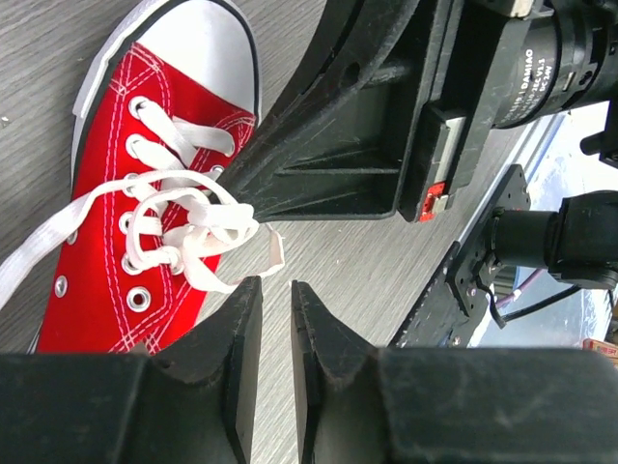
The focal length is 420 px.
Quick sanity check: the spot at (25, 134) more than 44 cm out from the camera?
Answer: no
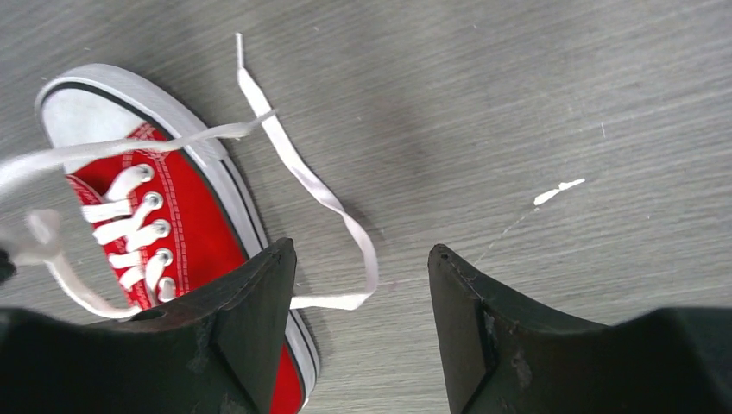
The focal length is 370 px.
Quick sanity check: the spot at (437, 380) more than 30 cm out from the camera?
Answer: no
